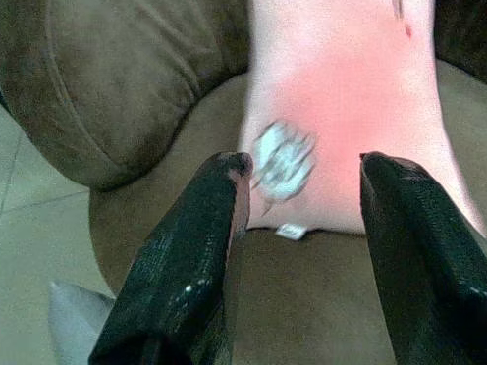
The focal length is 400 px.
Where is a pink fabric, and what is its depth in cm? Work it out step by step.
Pixel: (343, 71)
Edges: (248, 100), (435, 78)
Apparent span = sqrt((435 - 248)**2 + (100 - 78)**2) = 188 px
Physical span ~ 22.8 cm
Distance from the camera = focal length * physical span / apparent span = 400 * 22.8 / 188 = 48.5 cm
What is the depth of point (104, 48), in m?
0.484
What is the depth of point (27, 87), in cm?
44.4
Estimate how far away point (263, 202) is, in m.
0.452
